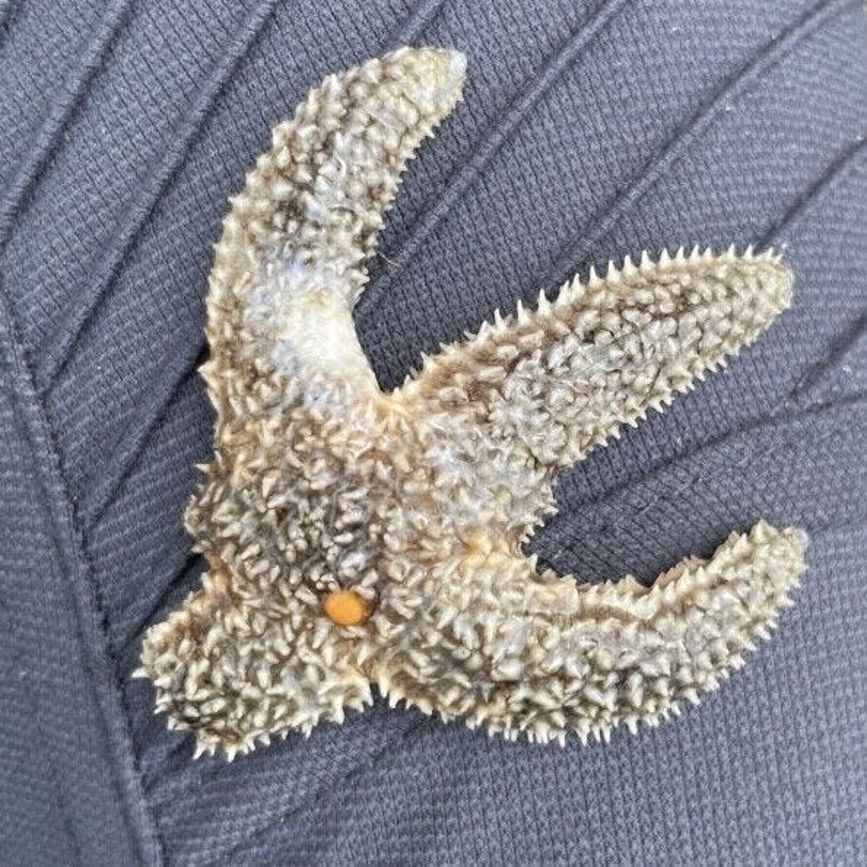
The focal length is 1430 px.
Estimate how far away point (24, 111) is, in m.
0.183
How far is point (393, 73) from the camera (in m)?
0.162
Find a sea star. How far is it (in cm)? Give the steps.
Location: (434, 469)
Edge pixels: (311, 95), (533, 737)
Apparent size = sqrt((533 - 311)^2 + (737 - 95)^2) = 679 px
True size: about 7.8 cm
Distance from the camera = focal length * true size / apparent size = 1430 * 7.8 / 679 = 16.4 cm
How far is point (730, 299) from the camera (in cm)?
16.3
